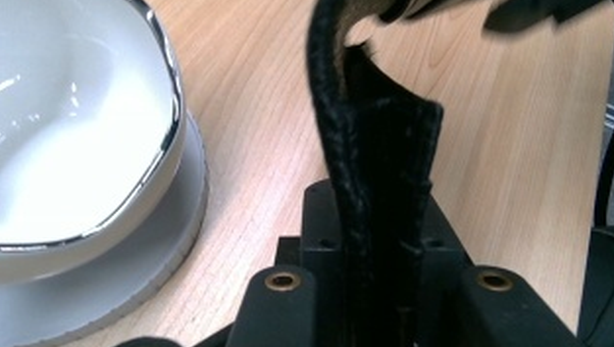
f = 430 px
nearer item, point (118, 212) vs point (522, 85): Point (118, 212).
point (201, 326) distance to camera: 20.6cm.
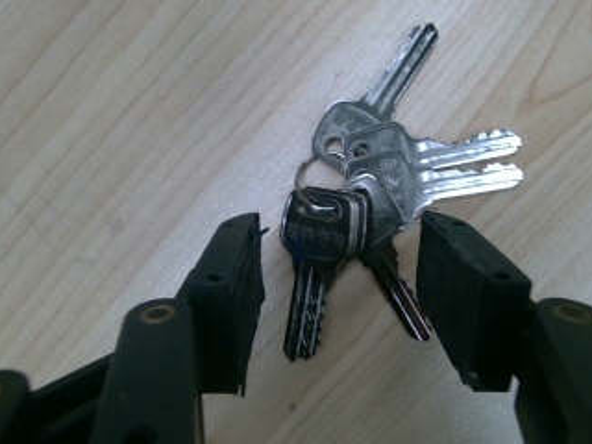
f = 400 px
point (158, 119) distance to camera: 13.1cm.
